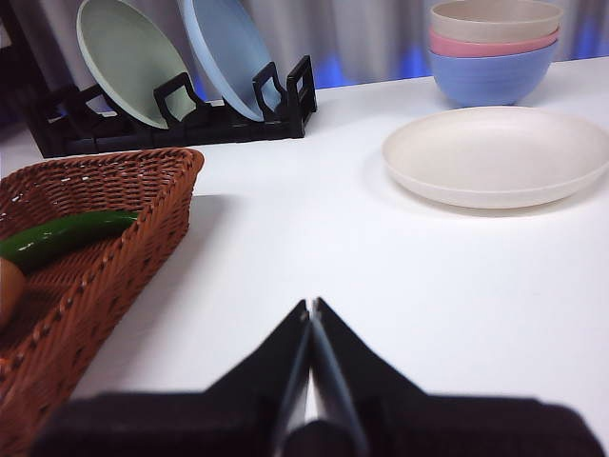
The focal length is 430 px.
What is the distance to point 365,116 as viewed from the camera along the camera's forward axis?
0.607 metres

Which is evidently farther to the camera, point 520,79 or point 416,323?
point 520,79

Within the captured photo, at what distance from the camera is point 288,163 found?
0.508 m

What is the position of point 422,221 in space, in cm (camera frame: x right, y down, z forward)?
(9.3, -0.5, 36.1)

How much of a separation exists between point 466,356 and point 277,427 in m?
0.195

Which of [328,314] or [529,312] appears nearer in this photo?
[328,314]

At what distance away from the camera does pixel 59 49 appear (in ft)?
2.544

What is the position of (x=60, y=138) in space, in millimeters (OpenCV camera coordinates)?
(-372, -131, 638)

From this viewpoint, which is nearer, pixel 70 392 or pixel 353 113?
pixel 70 392

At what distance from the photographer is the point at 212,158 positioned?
556 mm

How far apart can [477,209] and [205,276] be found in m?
0.231

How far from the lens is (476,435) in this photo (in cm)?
5.2

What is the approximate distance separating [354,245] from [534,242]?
0.432 ft

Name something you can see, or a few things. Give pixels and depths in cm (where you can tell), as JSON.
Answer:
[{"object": "green cucumber", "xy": [62, 237], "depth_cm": 35.2}, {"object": "potato", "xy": [7, 290], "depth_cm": 27.4}, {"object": "basket", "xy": [90, 258]}]

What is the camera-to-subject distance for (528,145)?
0.433 meters

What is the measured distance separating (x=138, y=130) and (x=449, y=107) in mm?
435

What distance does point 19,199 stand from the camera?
40.0 centimetres

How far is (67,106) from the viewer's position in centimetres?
62.5
